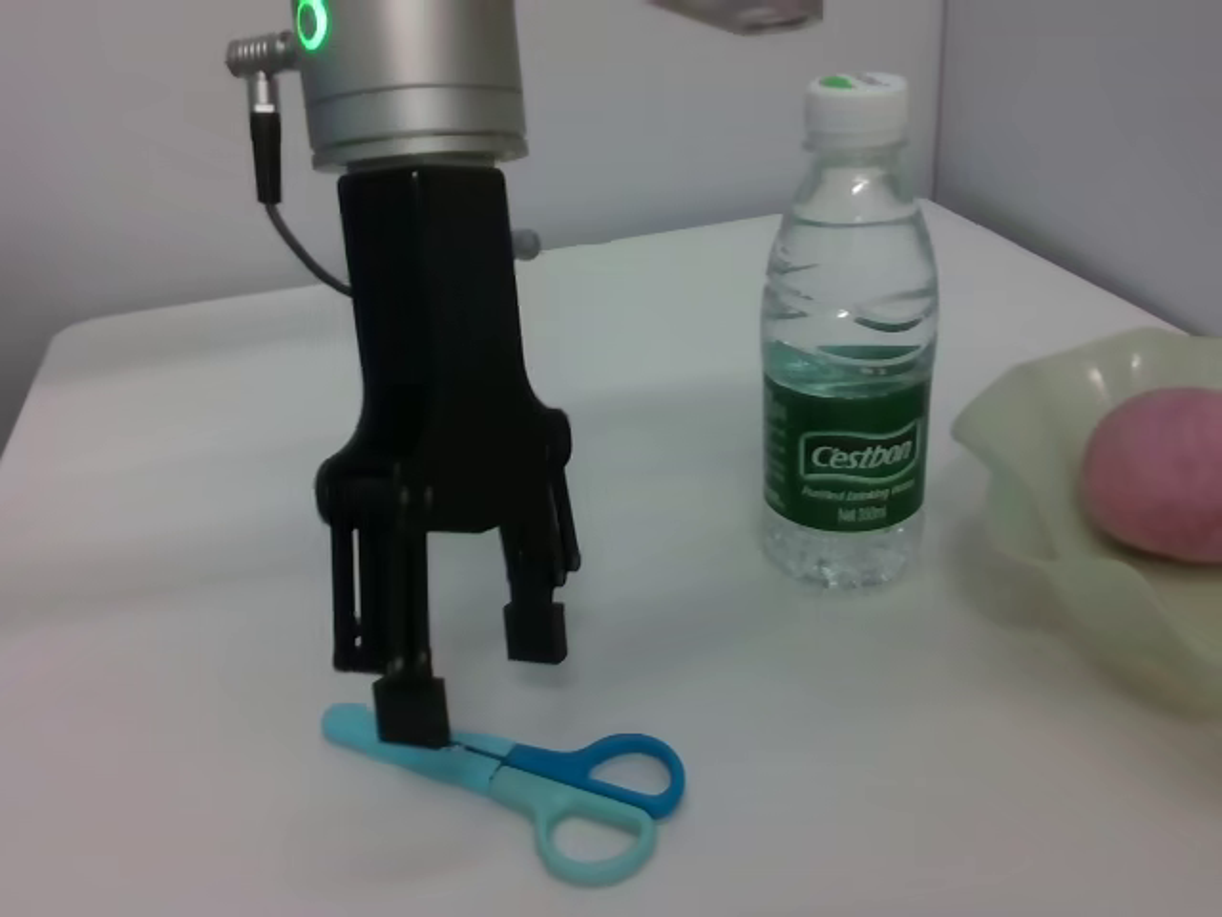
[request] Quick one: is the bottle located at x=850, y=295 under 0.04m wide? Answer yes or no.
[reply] no
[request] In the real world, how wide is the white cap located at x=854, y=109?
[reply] I'd put it at 0.031m.
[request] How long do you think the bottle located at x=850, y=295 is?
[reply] Probably 0.176m.
